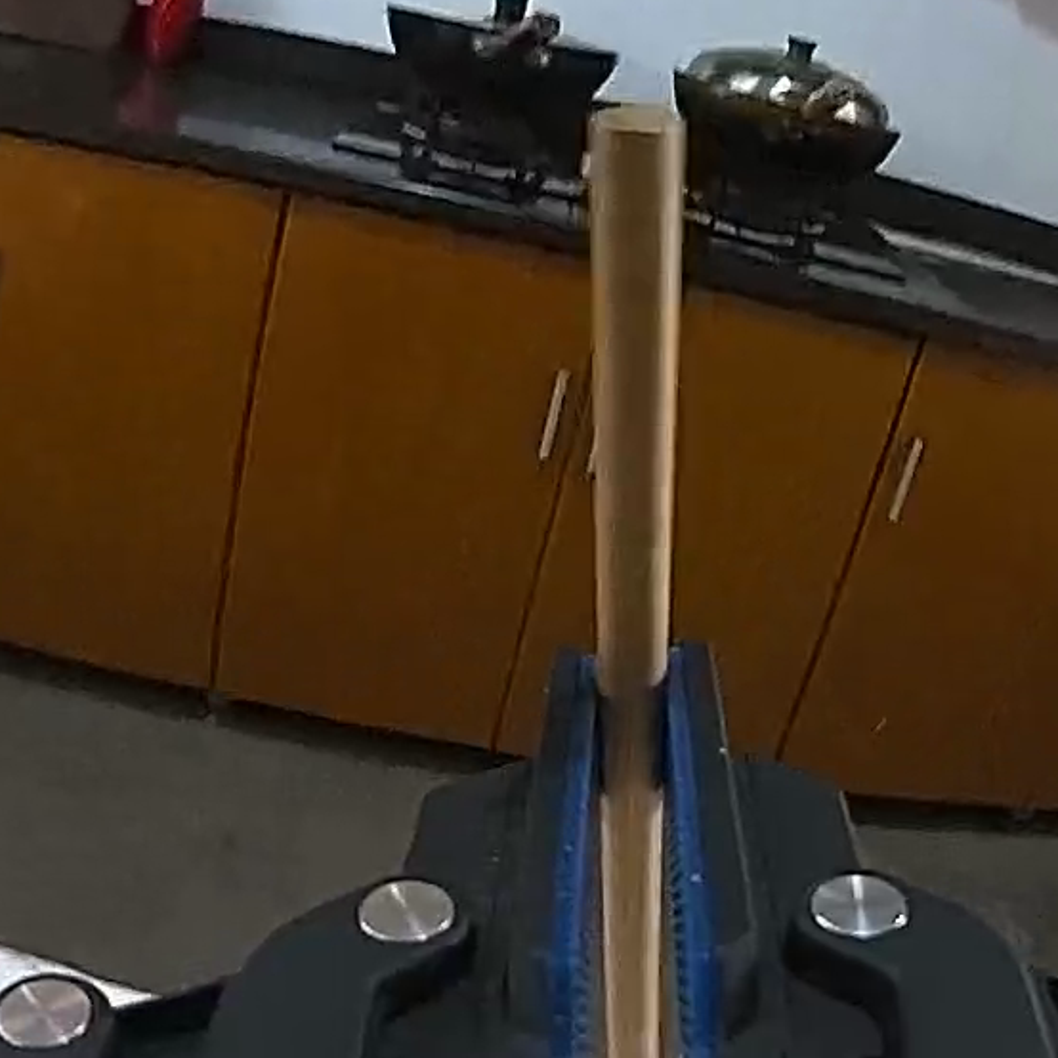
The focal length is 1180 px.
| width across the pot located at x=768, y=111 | 0.18 m |
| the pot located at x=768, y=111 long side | 0.28 m |
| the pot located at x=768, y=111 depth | 1.49 m |
